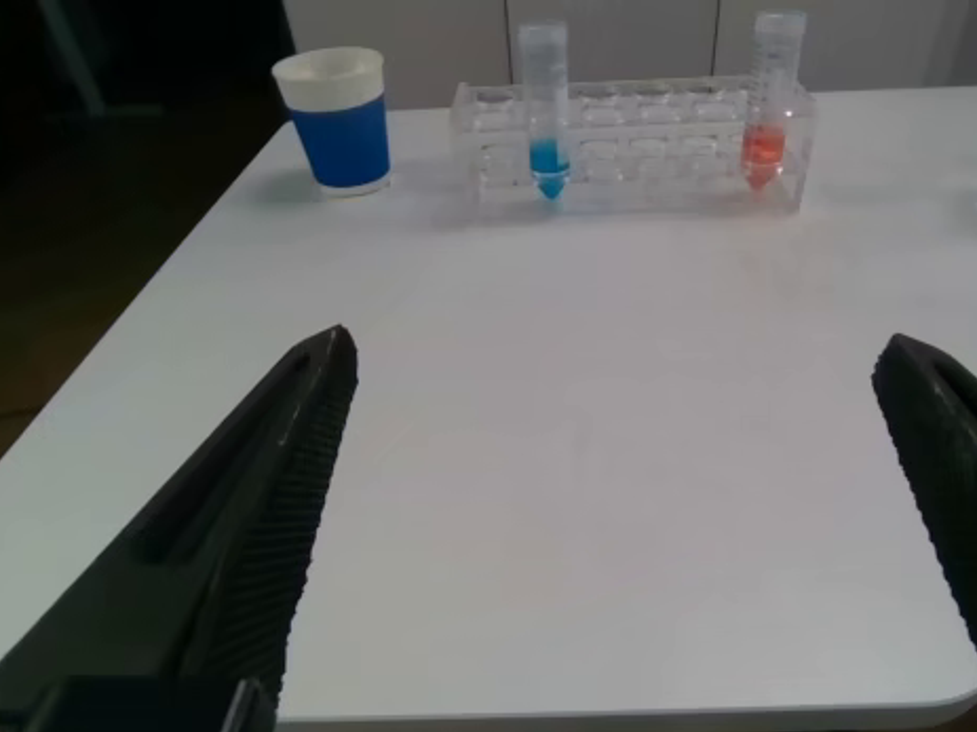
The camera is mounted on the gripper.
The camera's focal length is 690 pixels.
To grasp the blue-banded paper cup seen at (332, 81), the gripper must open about 62 mm.
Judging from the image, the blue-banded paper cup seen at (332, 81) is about 106 mm long.
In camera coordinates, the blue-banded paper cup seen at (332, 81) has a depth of 461 mm.
